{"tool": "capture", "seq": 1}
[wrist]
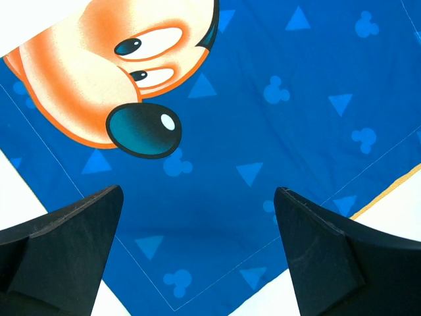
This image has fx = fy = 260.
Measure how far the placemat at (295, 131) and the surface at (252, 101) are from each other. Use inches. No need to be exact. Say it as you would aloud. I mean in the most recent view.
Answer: three inches
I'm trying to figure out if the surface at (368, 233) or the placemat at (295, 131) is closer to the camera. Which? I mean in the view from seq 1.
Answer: the surface at (368, 233)
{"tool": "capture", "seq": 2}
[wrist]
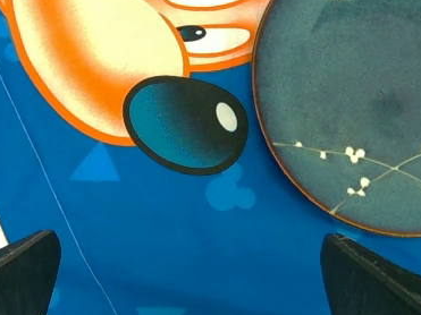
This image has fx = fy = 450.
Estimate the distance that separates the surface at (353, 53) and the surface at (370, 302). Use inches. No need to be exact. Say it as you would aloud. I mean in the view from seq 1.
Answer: fourteen inches
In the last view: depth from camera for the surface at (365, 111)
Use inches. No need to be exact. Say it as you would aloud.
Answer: thirteen inches
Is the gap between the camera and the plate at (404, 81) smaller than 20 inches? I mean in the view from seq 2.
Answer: yes
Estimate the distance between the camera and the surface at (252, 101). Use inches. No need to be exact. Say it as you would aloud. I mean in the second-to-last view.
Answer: thirteen inches
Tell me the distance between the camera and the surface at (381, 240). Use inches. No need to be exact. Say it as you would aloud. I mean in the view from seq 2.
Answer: twelve inches
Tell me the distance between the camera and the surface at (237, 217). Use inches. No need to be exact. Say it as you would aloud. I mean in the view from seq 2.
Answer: twelve inches
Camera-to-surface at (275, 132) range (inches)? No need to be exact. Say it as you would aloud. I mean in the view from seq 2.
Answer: twelve inches
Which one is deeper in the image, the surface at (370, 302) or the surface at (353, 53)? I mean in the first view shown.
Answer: the surface at (353, 53)
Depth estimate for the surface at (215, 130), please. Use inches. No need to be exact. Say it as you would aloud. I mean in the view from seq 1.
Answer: thirteen inches
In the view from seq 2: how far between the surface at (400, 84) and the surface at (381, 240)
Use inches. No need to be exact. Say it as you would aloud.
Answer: four inches
